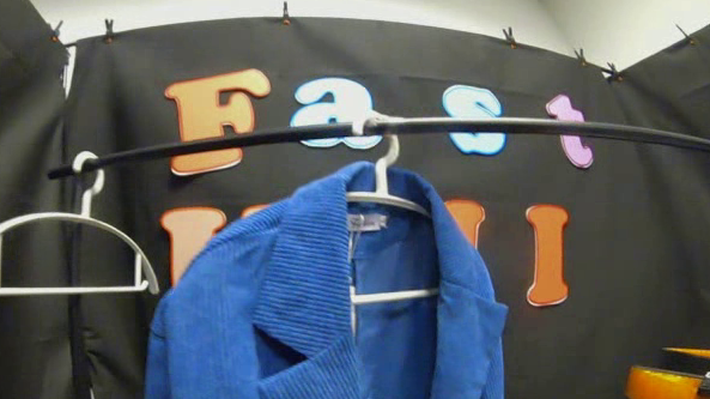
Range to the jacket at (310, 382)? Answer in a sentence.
The jacket at (310, 382) sits 21.9 cm from the camera.
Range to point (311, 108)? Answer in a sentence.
Point (311, 108) sits 96.1 cm from the camera.
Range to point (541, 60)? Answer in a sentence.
Point (541, 60) sits 115.1 cm from the camera.
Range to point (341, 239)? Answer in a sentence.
Point (341, 239) sits 26.0 cm from the camera.
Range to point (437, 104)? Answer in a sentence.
Point (437, 104) sits 102.8 cm from the camera.
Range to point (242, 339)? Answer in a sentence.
Point (242, 339) sits 21.0 cm from the camera.
